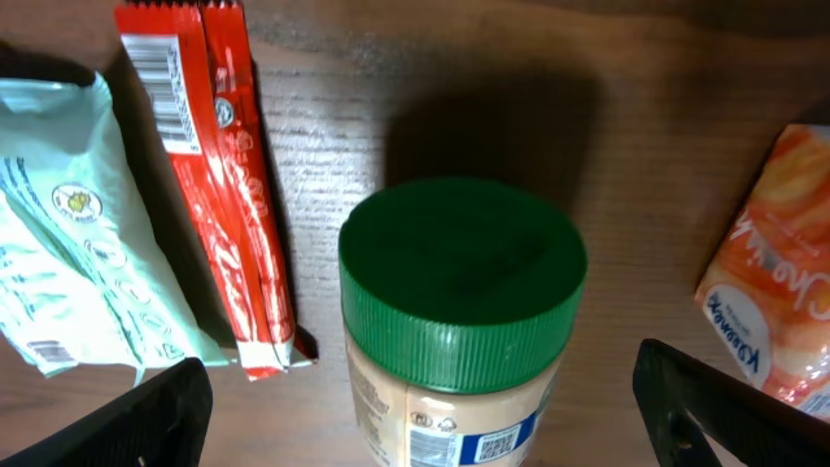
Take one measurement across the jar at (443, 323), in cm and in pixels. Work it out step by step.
Physical size ≈ 5.7 cm
Endpoints: (344, 323), (572, 323)
Apparent size = 572 − 344 = 228 px
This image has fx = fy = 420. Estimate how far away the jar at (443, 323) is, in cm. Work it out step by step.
Distance = focal length × physical size / apparent size = 420 × 5.7 / 228 = 10.5 cm
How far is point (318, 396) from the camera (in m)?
0.22
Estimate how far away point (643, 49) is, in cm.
11.7
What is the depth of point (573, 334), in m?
0.18
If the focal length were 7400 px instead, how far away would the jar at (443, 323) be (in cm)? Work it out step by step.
Distance = focal length × physical size / apparent size = 7400 × 5.7 / 228 = 185.0 cm
